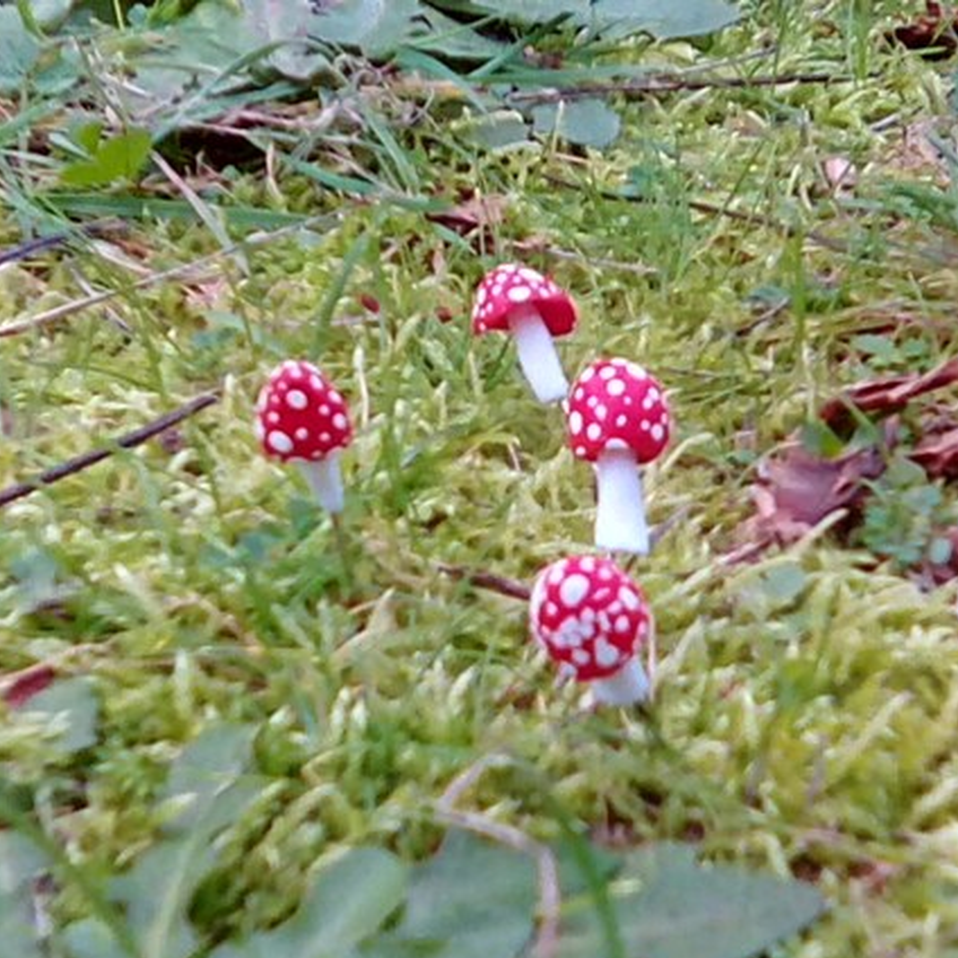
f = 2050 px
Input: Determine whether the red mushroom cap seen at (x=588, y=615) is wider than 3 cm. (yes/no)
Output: no
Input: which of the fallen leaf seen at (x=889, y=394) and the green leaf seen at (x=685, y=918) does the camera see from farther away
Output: fallen leaf
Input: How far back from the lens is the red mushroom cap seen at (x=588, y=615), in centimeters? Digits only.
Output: 21.7
